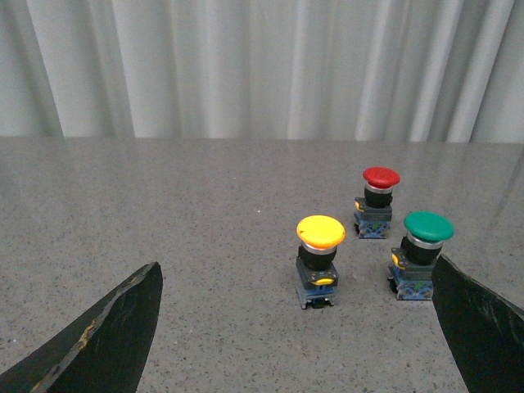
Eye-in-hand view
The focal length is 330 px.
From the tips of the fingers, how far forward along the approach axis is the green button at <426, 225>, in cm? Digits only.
14.6
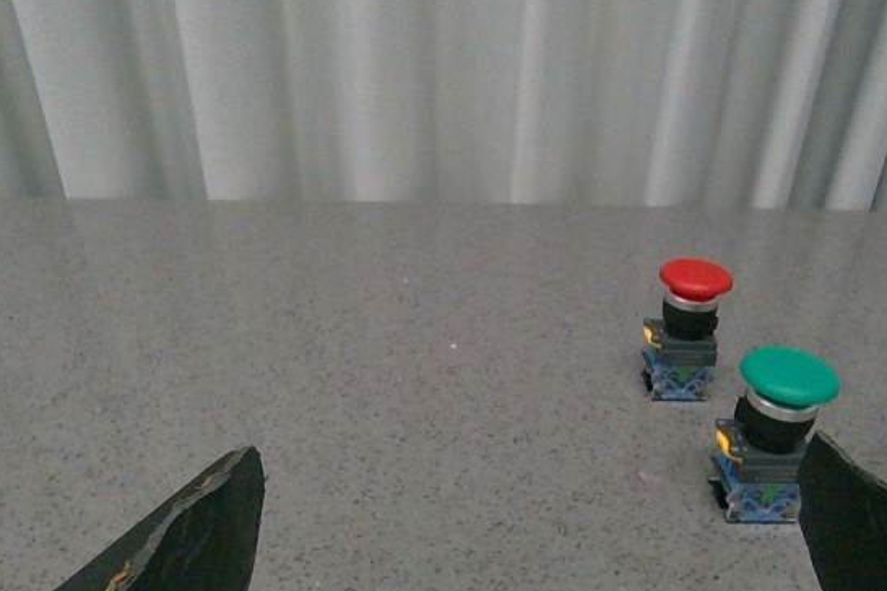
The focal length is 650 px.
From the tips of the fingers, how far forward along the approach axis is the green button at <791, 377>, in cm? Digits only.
14.3
